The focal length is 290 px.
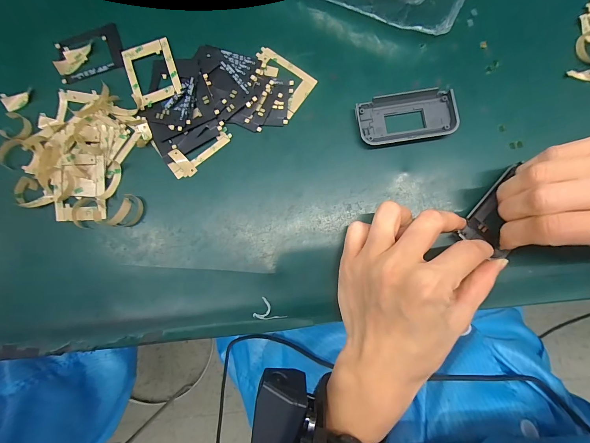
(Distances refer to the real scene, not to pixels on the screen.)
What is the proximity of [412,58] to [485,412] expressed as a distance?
0.323 metres

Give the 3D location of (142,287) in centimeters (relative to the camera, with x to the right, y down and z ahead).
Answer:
(-12.1, 5.2, 22.7)

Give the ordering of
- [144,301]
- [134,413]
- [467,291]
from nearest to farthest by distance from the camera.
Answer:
[467,291]
[144,301]
[134,413]

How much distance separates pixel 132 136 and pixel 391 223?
0.691 feet

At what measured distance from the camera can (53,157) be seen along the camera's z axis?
22.4cm

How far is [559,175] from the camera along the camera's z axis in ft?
0.548

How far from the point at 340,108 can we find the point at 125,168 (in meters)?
0.179

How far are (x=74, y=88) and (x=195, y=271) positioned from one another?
0.183m

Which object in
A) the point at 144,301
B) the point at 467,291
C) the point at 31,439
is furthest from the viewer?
the point at 31,439

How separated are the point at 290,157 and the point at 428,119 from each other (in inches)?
4.48

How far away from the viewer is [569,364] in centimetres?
85.5

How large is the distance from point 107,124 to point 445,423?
0.395m

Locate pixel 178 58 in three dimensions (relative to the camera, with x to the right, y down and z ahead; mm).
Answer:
(-96, -135, 237)

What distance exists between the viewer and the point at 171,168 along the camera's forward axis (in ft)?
0.749

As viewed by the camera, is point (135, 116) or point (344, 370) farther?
point (135, 116)

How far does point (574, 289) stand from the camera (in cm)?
21.6

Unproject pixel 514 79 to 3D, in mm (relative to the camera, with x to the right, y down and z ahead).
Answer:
(178, -115, 233)

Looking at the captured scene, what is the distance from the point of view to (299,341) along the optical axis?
349mm

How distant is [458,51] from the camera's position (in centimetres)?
23.6

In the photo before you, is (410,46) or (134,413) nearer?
(410,46)

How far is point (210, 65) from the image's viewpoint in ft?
0.772

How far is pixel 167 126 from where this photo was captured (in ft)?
0.755

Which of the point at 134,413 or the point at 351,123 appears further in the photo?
the point at 134,413
